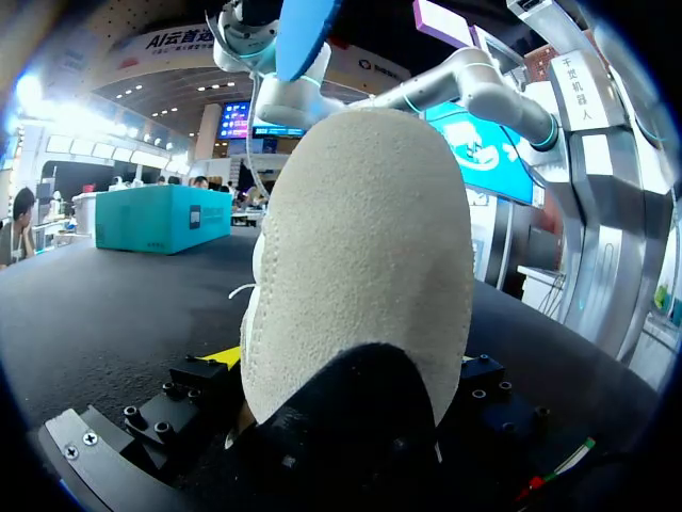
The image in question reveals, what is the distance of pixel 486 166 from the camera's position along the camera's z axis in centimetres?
131.8

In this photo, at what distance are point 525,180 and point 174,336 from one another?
2.146 m

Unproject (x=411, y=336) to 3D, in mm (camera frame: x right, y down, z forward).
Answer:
(18, 19, 52)

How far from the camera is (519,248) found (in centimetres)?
151.3

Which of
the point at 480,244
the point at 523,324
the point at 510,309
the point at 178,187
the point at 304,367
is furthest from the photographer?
the point at 480,244

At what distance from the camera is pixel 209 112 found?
5037mm

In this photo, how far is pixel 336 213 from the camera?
5.4 cm

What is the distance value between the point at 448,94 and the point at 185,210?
2.053 ft

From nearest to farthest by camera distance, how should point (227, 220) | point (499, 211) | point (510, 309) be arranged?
point (510, 309)
point (227, 220)
point (499, 211)

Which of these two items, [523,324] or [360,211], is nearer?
[360,211]

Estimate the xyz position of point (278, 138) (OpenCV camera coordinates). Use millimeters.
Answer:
(-1878, -3829, 6100)

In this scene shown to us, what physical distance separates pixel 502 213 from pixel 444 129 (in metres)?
0.898

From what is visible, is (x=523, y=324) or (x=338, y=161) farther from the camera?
(x=523, y=324)

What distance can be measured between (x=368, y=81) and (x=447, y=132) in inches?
179.53

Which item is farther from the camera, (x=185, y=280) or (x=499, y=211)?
(x=499, y=211)

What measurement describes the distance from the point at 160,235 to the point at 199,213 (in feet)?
0.451

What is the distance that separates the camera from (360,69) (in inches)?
161.19

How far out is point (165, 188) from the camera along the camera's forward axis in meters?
0.324

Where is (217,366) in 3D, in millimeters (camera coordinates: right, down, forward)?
(-44, 38, 68)

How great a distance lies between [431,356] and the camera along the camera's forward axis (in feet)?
0.172

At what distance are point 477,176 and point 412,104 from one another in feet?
4.162

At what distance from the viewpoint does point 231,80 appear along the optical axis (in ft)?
13.648

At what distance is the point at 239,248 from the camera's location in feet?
1.614
